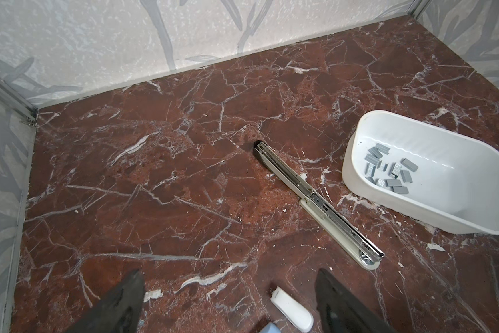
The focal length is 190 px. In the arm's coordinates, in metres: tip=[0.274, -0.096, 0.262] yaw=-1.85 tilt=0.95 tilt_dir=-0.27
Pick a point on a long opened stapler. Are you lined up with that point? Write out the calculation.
Long opened stapler: at (321, 204)
Going straight down, the gripper lands at: (229, 279)
Offset right in the picture ≈ 0.165 m
Offset up in the picture ≈ 0.109 m
Picture right, in the arm's axes = (cos(yaw), sin(yaw)) = (cos(-1.85), sin(-1.85)) = (-0.276, -0.961)
Picture up, in the arm's axes = (-sin(yaw), cos(yaw)) = (0.961, -0.276)
Move = offset right × picture right + offset up × picture up = 0.165 × (-0.276, -0.961) + 0.109 × (0.961, -0.276) = (0.059, -0.189) m
Target = tip + move = (0.274, -0.096) + (0.059, -0.189) = (0.333, -0.285) m
Distance to move = √(0.059² + (-0.189)²) = 0.198 m
Lined up (within 0.02 m)? 0.198 ≥ 0.02, so no
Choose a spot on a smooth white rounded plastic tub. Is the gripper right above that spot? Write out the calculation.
Smooth white rounded plastic tub: at (430, 215)
Going straight down, the gripper lands at: (229, 279)
Offset right in the picture ≈ 0.328 m
Offset up in the picture ≈ 0.084 m
Picture right, in the arm's axes = (cos(yaw), sin(yaw)) = (cos(-1.85), sin(-1.85)) = (-0.276, -0.961)
Picture up, in the arm's axes = (-sin(yaw), cos(yaw)) = (0.961, -0.276)
Move = offset right × picture right + offset up × picture up = 0.328 × (-0.276, -0.961) + 0.084 × (0.961, -0.276) = (-0.010, -0.338) m
Target = tip + move = (0.274, -0.096) + (-0.010, -0.338) = (0.264, -0.434) m
Distance to move = √((-0.010)² + (-0.338)²) = 0.338 m
Lined up (within 0.02 m)? 0.338 ≥ 0.02, so no
